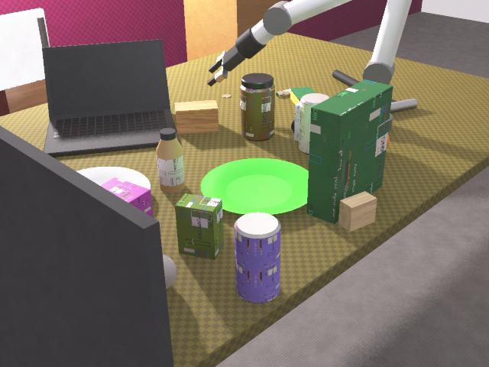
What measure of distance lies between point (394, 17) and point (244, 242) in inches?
27.64

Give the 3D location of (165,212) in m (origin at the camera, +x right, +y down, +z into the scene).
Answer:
(-0.147, 0.053, 1.101)

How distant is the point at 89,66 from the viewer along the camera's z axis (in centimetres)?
149.7

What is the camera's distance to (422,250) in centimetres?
231.4

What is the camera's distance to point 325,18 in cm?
481.1

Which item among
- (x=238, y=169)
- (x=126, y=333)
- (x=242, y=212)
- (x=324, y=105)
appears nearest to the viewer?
(x=126, y=333)

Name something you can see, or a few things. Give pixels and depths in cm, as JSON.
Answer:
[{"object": "can", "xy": [257, 257], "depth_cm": 82.6}, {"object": "plate", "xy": [257, 186], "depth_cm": 117.4}]

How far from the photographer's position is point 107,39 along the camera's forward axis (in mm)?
3445

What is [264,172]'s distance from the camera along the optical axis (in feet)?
4.001

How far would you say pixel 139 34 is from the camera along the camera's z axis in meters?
3.590

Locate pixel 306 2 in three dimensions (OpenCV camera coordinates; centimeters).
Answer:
(13.8, -40.0, 131.3)

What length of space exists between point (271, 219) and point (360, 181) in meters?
0.302

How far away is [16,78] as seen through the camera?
233.0 cm

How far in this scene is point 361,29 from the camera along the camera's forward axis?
17.088ft

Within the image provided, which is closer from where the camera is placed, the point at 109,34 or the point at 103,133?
the point at 103,133

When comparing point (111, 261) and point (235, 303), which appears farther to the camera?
point (235, 303)

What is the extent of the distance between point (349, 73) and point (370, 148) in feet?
2.483

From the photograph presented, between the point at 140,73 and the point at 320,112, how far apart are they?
0.687 meters
